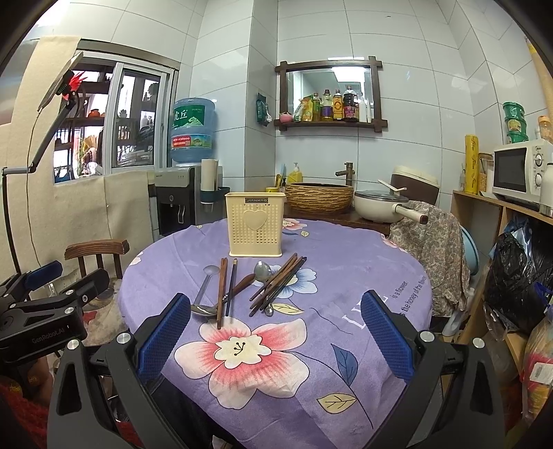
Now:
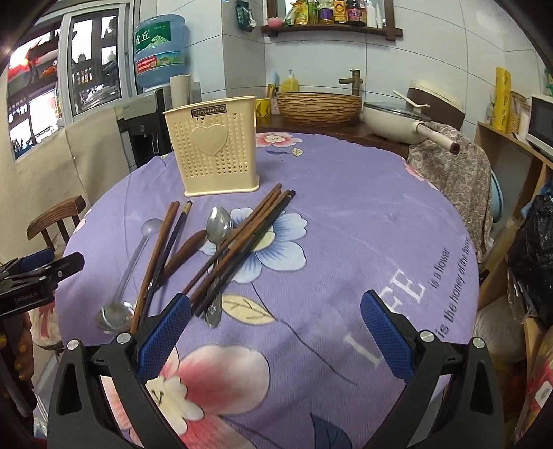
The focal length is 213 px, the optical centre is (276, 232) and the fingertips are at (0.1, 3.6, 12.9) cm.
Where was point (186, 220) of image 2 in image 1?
[236, 269]
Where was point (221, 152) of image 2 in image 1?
[260, 229]
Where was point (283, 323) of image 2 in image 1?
[310, 308]
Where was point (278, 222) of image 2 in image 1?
[298, 273]
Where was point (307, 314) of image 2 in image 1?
[322, 305]
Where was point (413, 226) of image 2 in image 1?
[382, 272]
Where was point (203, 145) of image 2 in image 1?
[250, 223]
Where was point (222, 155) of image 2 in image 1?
[261, 231]
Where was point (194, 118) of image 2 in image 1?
[246, 204]
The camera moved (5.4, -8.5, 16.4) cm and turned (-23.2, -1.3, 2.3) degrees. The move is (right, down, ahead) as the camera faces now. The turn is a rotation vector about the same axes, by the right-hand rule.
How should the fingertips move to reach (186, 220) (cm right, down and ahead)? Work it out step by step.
Same point in image 1: (236, 269)
Lens distortion: too large to triangulate
Estimated depth ≈ 28.9 cm
Right of the camera ≈ -13.1 cm
Down from the camera ≈ -1.7 cm
From the fingertips = (right, down, depth) - fingertips = (-13.1, -1.7, 28.9) - (0.1, 3.6, 12.9) = (-13.2, -5.3, 16.0) cm
Is that point where the fingertips would close? no
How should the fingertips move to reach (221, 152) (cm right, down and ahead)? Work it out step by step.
Same point in image 1: (260, 229)
Lens distortion: too large to triangulate
Estimated depth ≈ 30.3 cm
Right of the camera ≈ -8.5 cm
Down from the camera ≈ -12.3 cm
From the fingertips = (right, down, depth) - fingertips = (-8.5, -12.3, 30.3) - (0.1, 3.6, 12.9) = (-8.6, -15.9, 17.4) cm
Is that point where the fingertips would close? no
